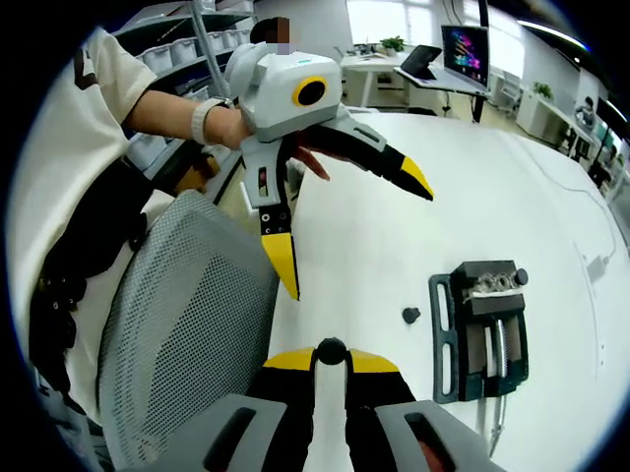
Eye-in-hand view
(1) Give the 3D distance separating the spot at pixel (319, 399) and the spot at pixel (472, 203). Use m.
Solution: Around 0.352 m, point to point.
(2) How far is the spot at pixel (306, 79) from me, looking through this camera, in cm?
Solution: I'd say 9.9 cm.
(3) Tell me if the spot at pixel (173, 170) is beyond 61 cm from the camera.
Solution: Yep.
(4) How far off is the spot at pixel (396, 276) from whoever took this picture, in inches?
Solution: I'd say 9.3 in.
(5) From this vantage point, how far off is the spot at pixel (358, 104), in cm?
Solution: 217.6 cm, roughly.
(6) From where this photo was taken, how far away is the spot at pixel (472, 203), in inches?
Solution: Roughly 10.8 in.
